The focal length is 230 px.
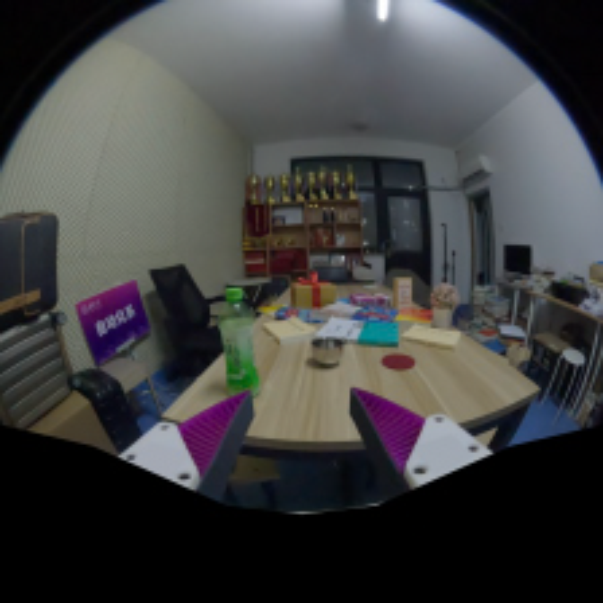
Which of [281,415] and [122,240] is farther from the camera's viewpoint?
[122,240]

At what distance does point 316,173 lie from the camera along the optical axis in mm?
3272

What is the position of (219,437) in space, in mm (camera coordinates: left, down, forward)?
(38, 63, 90)

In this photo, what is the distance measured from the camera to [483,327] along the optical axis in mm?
1799

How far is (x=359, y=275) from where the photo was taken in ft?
9.93

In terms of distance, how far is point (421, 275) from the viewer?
358.3 cm

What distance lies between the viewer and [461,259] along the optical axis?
342.1 cm

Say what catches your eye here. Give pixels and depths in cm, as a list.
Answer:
- purple sign [114,321]: 108.7 cm
- long oval wooden table [310,399]: 42.2 cm
- green bottle [240,345]: 39.4 cm

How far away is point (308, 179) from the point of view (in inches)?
128.70

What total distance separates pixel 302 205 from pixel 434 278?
2.48 m

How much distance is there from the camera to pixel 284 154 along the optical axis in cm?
332.2

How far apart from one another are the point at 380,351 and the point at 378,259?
3144 millimetres

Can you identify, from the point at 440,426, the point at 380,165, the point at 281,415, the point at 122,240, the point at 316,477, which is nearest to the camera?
the point at 440,426

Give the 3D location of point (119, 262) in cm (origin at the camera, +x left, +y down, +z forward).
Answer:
(120.1, -24.7, 117.2)

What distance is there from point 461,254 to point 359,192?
2111 mm

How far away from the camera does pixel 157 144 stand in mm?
1289

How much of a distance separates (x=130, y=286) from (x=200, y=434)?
1.60m

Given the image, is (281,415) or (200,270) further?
(200,270)
